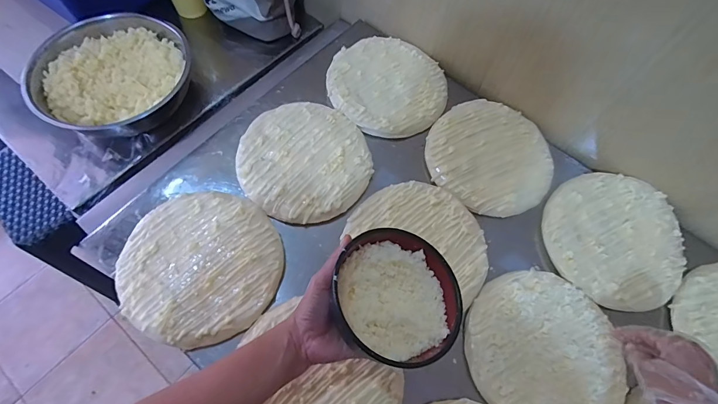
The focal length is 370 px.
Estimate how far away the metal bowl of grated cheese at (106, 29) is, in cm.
66.7
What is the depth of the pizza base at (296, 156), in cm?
56.5
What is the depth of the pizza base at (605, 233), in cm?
54.2
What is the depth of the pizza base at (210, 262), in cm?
49.7
